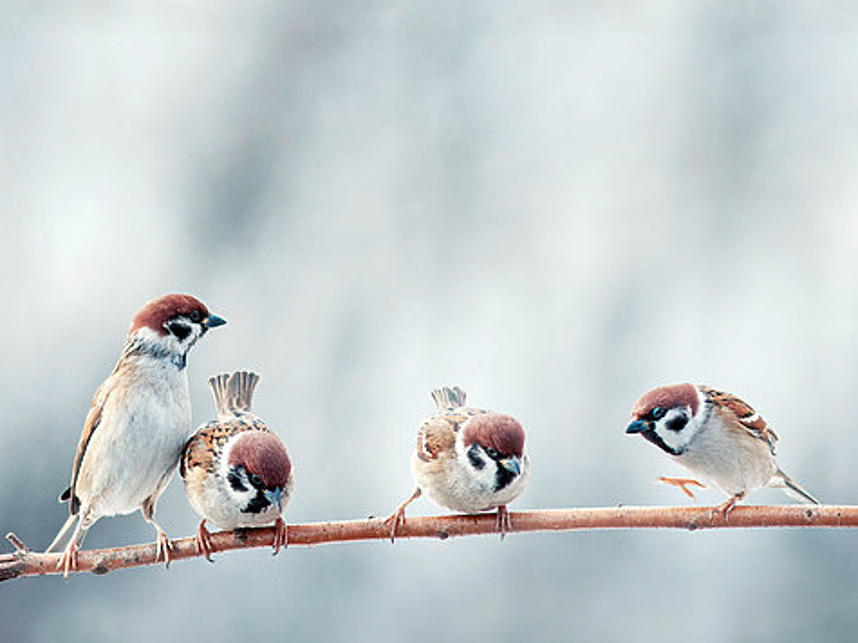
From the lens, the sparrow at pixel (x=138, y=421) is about 63 centimetres away.
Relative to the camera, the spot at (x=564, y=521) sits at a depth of 60 centimetres.
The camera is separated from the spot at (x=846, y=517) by 60 centimetres.
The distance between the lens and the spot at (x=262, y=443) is 62 centimetres.
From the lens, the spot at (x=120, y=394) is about 64 centimetres away.
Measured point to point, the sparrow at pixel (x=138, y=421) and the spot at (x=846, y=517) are 30 centimetres apart.
